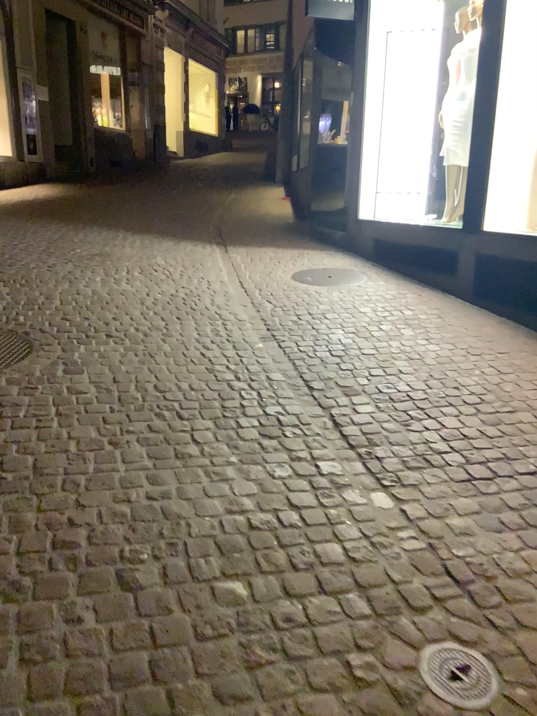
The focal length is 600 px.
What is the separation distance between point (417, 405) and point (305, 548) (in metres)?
1.30

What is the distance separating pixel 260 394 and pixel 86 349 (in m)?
1.04

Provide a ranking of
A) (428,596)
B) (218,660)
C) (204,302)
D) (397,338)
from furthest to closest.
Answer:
(204,302), (397,338), (428,596), (218,660)

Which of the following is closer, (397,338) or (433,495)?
(433,495)

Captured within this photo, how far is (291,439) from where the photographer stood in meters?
2.64

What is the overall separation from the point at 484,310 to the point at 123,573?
144 inches

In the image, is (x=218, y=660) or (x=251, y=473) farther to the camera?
(x=251, y=473)

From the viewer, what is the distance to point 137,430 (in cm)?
255

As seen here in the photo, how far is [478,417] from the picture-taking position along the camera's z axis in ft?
9.61

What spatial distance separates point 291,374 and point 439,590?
65.2 inches

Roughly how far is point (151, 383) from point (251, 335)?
1.02 metres

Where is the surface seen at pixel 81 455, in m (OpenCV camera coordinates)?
(-0.72, 0.41, 2.31)

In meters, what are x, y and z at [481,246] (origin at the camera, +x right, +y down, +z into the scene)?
(1.70, -0.83, 4.75)

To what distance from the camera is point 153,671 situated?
1448 mm

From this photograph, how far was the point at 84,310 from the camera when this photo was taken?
396 centimetres

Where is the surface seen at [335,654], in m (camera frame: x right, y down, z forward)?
(0.18, 0.80, 1.56)

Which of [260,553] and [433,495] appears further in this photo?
[433,495]

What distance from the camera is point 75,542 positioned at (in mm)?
1841

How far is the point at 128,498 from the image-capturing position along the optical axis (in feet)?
6.86

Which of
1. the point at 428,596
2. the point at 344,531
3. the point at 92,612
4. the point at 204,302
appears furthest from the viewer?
the point at 204,302

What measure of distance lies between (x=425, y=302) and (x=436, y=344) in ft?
3.14

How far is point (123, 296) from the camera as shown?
4352 millimetres

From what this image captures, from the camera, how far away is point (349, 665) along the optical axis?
1.53 m
